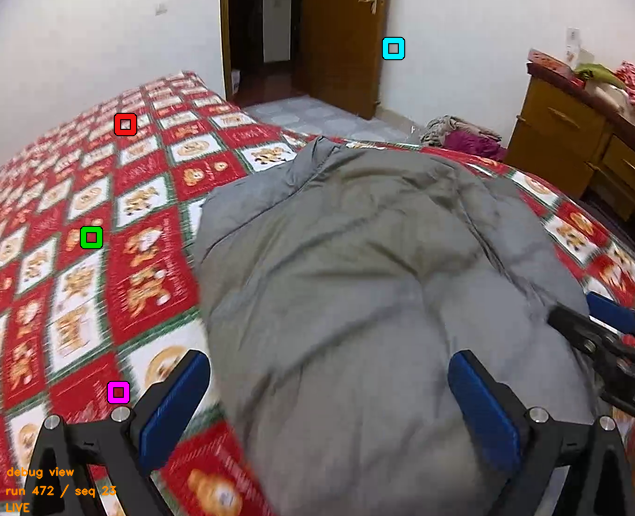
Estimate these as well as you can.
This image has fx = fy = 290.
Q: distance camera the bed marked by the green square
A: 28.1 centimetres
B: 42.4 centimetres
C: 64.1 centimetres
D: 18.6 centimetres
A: A
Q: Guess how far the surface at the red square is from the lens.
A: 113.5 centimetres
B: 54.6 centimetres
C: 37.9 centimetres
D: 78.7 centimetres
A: B
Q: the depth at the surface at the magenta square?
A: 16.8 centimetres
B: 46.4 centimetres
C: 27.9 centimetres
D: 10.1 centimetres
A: A
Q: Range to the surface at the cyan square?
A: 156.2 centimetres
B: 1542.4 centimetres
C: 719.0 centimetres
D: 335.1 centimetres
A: A
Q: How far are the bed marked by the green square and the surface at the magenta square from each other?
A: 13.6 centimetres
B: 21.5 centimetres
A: B
